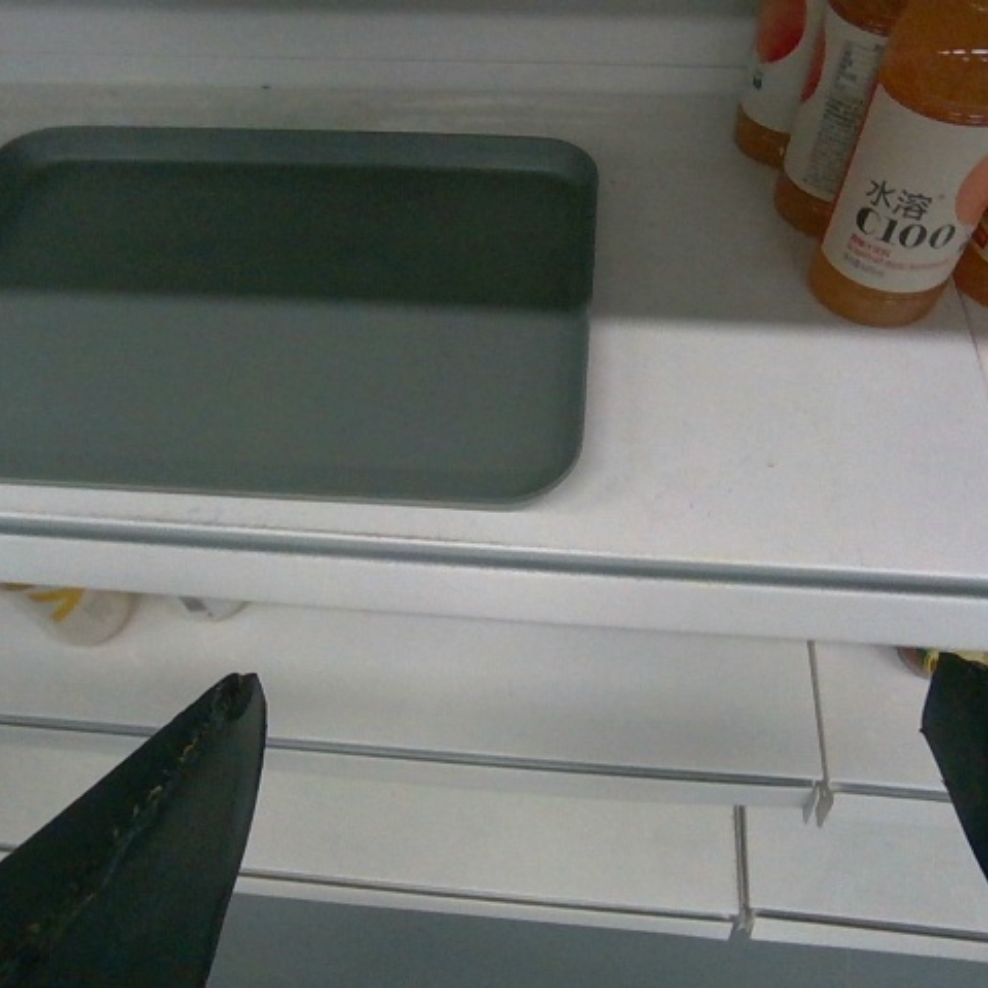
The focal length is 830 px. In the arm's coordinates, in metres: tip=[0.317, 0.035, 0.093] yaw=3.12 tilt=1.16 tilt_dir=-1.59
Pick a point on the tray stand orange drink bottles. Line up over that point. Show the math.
Tray stand orange drink bottles: at (919, 155)
Where the gripper would land: (565, 942)
Error right in the picture ≈ 0.142 m
Error up in the picture ≈ 0.264 m
Picture right, in the arm's axes = (cos(yaw), sin(yaw)) = (cos(3.12), sin(3.12)) = (-1.000, 0.022)
Picture up, in the arm's axes = (-sin(yaw), cos(yaw)) = (-0.022, -1.000)
Move = error right × picture right + error up × picture up = 0.142 × (-1.000, 0.022) + 0.264 × (-0.022, -1.000) = (-0.148, -0.261) m
Target = tip + move = (0.317, 0.035) + (-0.148, -0.261) = (0.169, -0.226) m
Length of the move = √((-0.148)² + (-0.261)²) = 0.300 m
Lined up before the move (within 0.02 m)? 0.300 ≥ 0.02, so no
